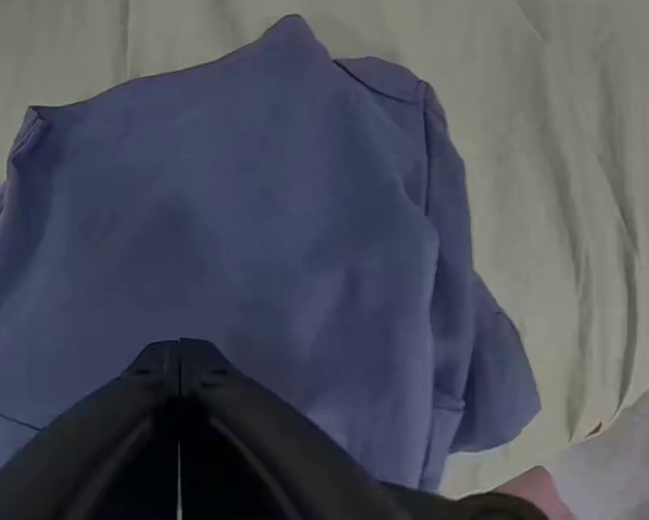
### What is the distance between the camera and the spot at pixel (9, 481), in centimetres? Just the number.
5.2

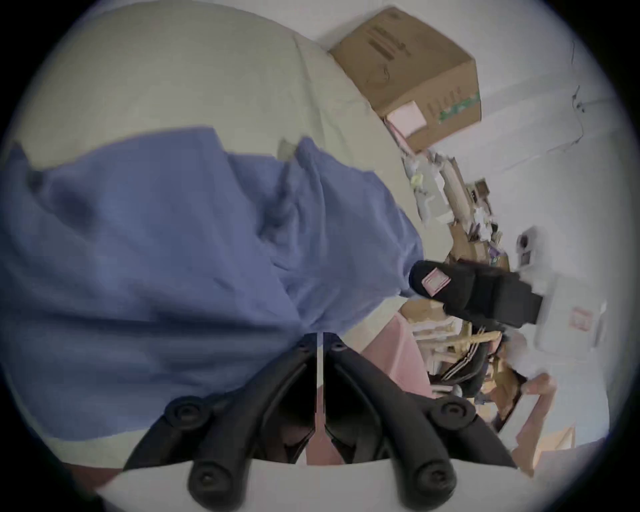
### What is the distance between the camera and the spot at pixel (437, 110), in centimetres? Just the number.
56.2

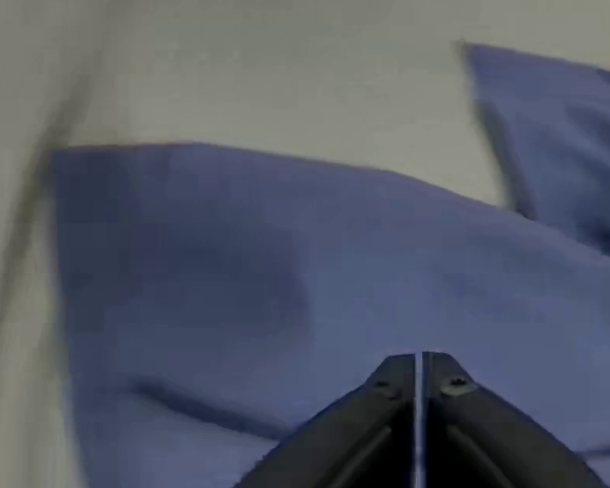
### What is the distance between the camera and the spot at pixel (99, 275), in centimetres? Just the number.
17.4

